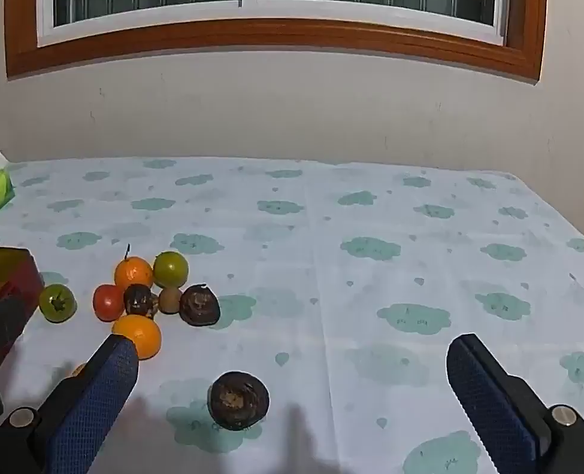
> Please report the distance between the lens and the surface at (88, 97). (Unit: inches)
Roughly 33.4 inches.
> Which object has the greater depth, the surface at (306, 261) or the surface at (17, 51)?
The surface at (17, 51).
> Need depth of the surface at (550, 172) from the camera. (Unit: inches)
Roughly 33.9 inches.
